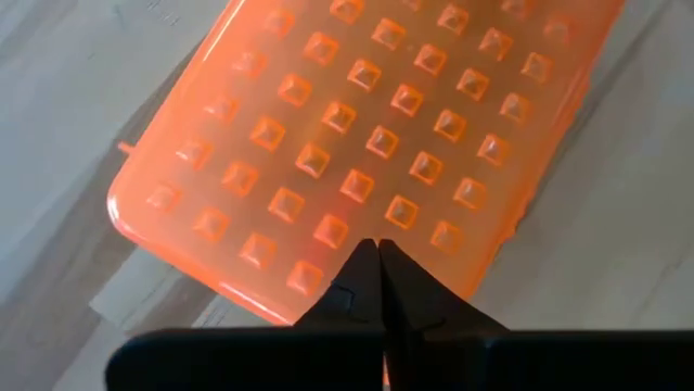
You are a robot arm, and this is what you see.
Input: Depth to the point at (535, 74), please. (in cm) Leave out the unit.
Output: 12.4
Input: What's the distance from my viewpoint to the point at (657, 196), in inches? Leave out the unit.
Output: 7.1
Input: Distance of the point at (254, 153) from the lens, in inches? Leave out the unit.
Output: 4.6
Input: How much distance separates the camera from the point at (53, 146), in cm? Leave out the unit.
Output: 16.0
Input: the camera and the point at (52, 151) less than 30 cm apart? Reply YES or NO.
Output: YES
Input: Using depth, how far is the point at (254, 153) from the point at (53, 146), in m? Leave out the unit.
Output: 0.113
